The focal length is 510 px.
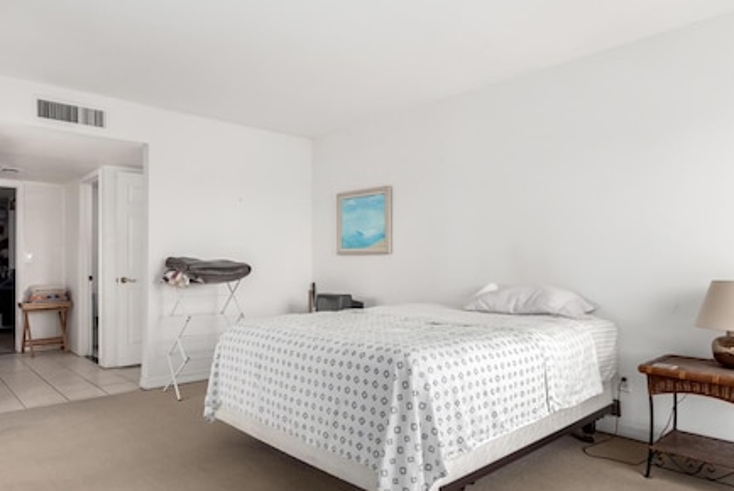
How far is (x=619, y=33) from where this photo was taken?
3577 millimetres

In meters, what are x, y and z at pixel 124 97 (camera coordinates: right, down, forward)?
(-2.22, -1.34, 4.42)

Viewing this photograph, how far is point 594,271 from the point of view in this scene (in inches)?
151

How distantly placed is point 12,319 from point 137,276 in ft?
13.0

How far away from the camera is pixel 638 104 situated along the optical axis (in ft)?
12.1

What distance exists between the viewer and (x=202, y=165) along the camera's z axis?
5.08m

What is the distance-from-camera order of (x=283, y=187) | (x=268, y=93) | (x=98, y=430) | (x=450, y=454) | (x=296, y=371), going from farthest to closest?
1. (x=283, y=187)
2. (x=268, y=93)
3. (x=98, y=430)
4. (x=296, y=371)
5. (x=450, y=454)

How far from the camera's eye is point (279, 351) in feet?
8.91

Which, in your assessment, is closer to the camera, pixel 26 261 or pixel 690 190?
pixel 690 190

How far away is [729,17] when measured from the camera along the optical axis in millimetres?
3375

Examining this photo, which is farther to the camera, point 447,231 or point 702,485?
point 447,231

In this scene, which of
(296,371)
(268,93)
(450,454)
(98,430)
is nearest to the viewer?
(450,454)

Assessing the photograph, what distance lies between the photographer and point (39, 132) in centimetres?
412

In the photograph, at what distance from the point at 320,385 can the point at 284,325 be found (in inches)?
25.5

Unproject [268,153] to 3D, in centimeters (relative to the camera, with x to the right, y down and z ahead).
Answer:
(-114, -104, 568)

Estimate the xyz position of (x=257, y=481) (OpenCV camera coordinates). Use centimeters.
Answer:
(-60, 129, 267)

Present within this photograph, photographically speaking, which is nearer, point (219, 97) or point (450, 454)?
point (450, 454)

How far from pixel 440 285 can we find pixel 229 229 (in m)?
2.27

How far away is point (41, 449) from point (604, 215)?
411 centimetres

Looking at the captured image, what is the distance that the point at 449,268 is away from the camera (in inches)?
185

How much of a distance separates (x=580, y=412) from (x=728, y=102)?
6.86ft

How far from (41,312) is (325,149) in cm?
432

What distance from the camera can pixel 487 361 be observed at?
2494 mm
